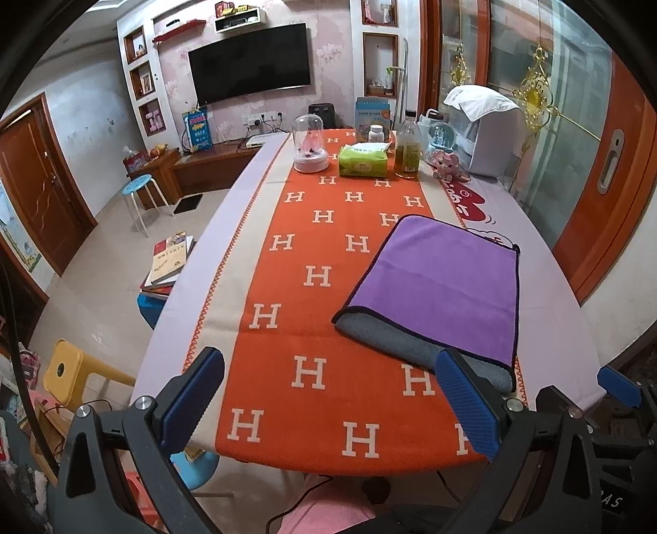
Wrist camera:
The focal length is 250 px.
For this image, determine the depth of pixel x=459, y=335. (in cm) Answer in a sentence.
From the viewpoint of this photo, pixel x=459, y=335 is 34.4 cm away.
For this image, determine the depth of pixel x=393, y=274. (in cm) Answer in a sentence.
From the viewpoint of this photo, pixel x=393, y=274 is 43.0 cm away.
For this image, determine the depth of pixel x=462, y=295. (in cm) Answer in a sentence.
From the viewpoint of this photo, pixel x=462, y=295 is 39.1 cm away.
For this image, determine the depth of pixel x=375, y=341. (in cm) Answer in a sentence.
From the viewpoint of this photo, pixel x=375, y=341 is 34.4 cm away.
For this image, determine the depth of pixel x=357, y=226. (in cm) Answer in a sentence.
From the viewpoint of this photo, pixel x=357, y=226 is 53.0 cm away.
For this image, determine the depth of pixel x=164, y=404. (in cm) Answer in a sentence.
From the viewpoint of this photo, pixel x=164, y=404 is 6.5 cm away.
